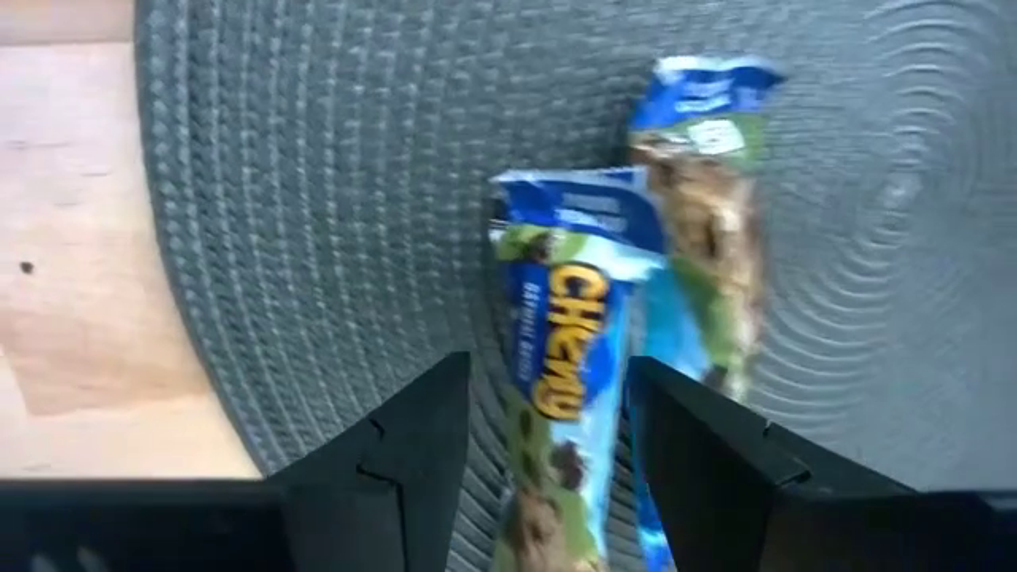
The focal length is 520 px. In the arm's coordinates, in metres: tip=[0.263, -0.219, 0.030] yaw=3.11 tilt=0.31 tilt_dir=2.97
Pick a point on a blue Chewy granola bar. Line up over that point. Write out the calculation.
Blue Chewy granola bar: at (560, 396)
Where the gripper would land: (560, 380)
Gap right in the image ≈ 0.000 m
Gap up in the image ≈ -0.003 m
Image right, in the arm's axes = (cos(yaw), sin(yaw)) = (cos(3.11), sin(3.11)) = (-1.000, 0.032)
Image up, in the arm's axes = (-sin(yaw), cos(yaw)) = (-0.032, -1.000)
Move = gap right * image right + gap up * image up = 0.000 * (-1.000, 0.032) + (-0.003) * (-0.032, -1.000) = (0.000, 0.003) m
Goal = tip + move = (0.263, -0.219) + (0.000, 0.003) = (0.263, -0.216) m
Length of the move = sqrt(0.000^2 + 0.003^2) = 0.003 m
Lined up before the move (within 0.02 m)? 0.003 < 0.02, so yes
